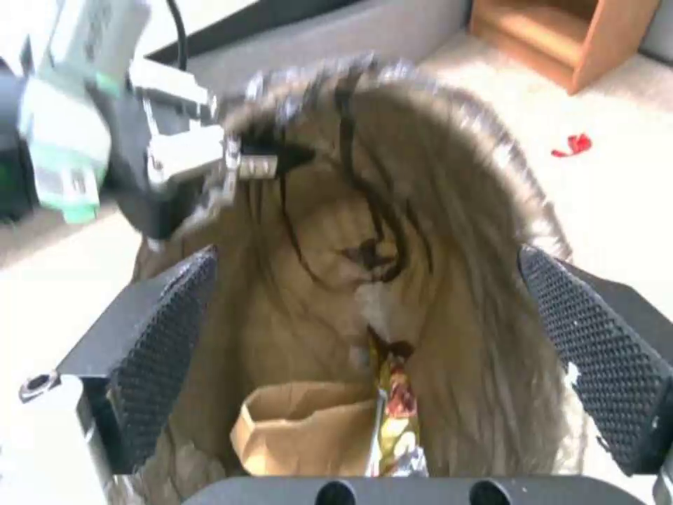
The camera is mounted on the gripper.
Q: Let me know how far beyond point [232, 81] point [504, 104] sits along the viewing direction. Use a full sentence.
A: The depth of point [504, 104] exceeds that of point [232, 81] by 13.9 centimetres.
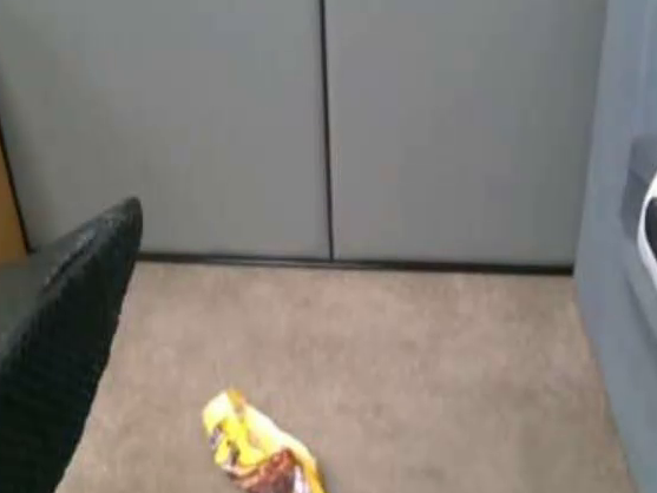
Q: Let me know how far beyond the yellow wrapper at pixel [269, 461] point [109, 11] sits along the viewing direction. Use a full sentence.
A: The depth of point [109, 11] exceeds that of the yellow wrapper at pixel [269, 461] by 18.4 centimetres.
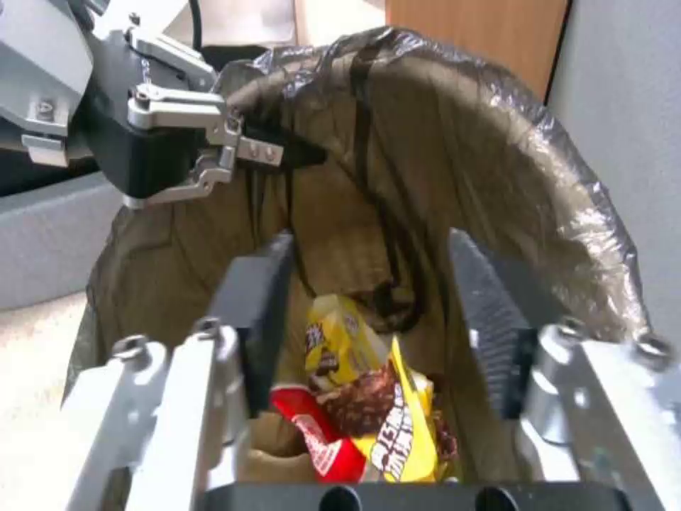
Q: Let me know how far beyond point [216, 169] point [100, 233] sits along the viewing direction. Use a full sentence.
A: The depth of point [100, 233] exceeds that of point [216, 169] by 48.5 centimetres.
